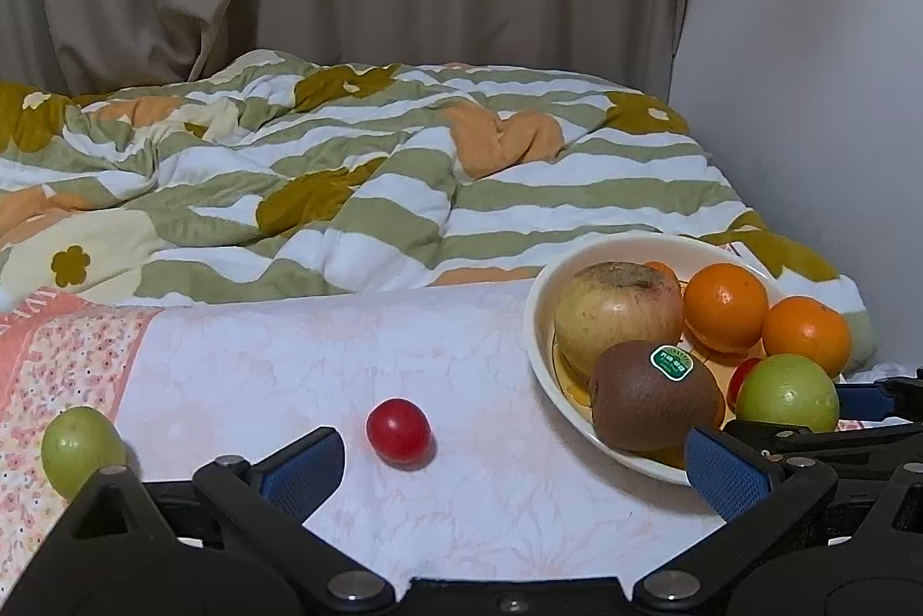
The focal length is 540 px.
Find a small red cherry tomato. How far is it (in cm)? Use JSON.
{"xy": [398, 432], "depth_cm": 25.1}
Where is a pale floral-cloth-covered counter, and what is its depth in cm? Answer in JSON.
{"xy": [442, 354], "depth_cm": 31.6}
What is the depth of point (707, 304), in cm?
31.2
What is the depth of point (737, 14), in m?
0.95
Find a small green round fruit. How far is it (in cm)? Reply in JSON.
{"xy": [82, 449], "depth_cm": 19.3}
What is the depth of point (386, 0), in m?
1.15
